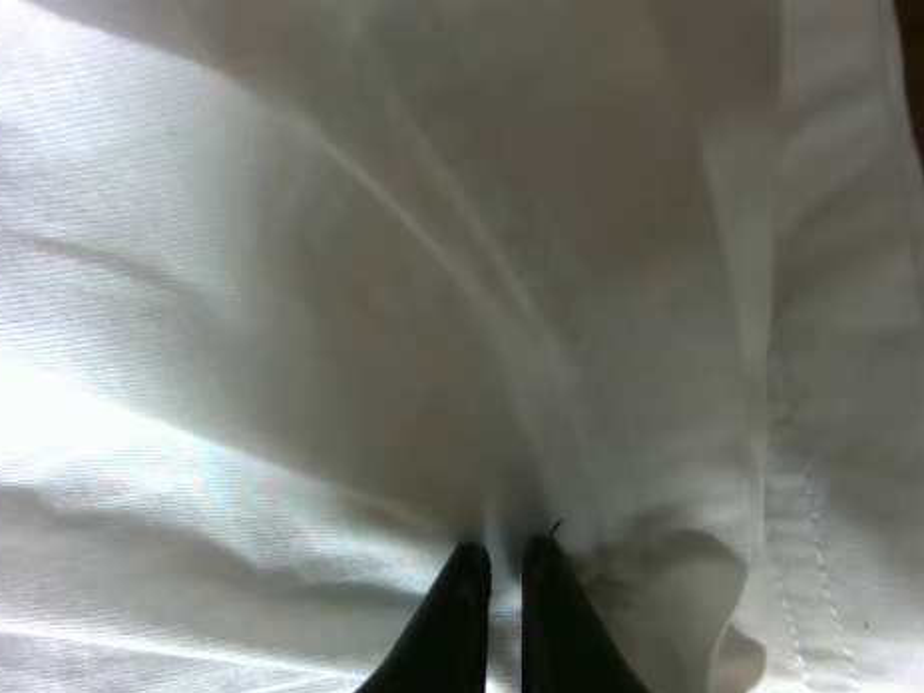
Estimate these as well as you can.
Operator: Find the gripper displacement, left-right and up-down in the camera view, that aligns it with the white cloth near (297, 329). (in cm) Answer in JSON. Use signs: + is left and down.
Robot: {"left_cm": 2.7, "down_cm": -3.9}
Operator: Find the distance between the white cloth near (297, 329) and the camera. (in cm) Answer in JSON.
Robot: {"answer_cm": 8.6}
